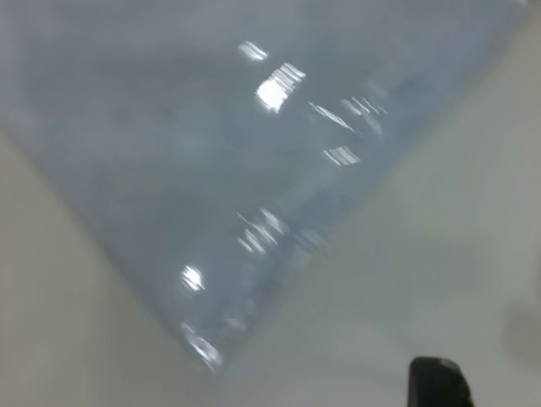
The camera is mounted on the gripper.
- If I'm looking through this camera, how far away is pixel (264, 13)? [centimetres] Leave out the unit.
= 28.9
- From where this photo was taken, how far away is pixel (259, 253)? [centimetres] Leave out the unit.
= 29.8
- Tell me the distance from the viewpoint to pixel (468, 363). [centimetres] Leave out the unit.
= 27.0
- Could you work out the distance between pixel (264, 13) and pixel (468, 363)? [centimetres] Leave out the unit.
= 15.4
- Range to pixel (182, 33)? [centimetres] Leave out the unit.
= 30.3
